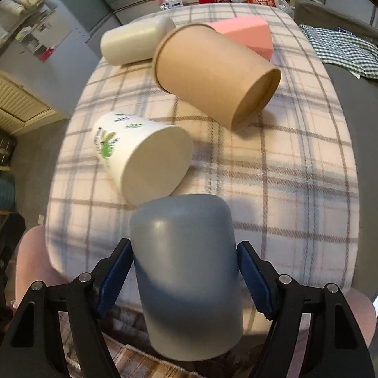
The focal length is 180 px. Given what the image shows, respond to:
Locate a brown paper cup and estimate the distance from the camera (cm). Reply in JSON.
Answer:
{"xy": [215, 75], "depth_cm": 11.0}

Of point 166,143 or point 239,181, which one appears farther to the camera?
point 239,181

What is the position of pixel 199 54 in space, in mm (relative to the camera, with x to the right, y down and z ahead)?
(9, -103, 109)

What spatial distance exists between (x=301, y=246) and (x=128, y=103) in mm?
256

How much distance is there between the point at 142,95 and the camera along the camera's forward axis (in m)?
0.207

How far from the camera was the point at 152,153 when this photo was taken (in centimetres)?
12.0

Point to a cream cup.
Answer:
[133,40]

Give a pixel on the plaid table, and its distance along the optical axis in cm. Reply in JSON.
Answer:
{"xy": [287, 179], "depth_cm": 14.6}

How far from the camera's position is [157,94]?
0.660 feet

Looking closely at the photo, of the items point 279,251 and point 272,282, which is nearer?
point 272,282

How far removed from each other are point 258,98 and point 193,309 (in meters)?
0.173

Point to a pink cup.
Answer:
(247, 31)

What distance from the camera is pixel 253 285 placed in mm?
80

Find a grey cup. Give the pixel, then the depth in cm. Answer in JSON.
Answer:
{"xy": [185, 279], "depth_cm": 8.3}

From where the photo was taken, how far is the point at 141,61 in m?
0.228

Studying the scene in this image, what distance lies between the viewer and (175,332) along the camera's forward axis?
0.078m

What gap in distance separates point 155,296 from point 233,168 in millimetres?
123

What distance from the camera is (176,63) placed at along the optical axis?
0.120 meters

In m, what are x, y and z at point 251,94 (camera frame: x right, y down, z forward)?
(0.049, -0.075, 0.122)

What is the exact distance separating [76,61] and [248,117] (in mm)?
1458

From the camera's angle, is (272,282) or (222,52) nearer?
(272,282)

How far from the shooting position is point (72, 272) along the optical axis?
0.579 feet
